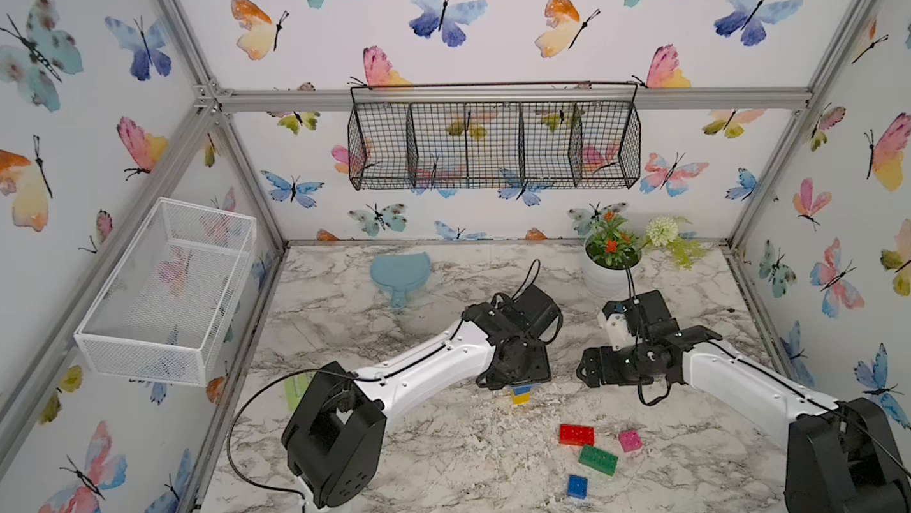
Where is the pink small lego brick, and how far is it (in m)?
(630, 440), 0.886 m
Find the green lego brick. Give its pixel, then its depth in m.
(603, 462), 0.864 m
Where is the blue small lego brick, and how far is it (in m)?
(577, 487), 0.837 m
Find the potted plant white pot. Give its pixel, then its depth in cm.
(612, 253), 101.6 cm
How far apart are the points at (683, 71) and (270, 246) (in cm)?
103.5
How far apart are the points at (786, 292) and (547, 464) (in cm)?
67.6
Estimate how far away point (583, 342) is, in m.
1.048
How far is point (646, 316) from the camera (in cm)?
72.6
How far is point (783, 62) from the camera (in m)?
0.926
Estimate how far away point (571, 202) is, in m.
1.193
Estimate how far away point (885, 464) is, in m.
0.457
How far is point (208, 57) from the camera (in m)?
0.908
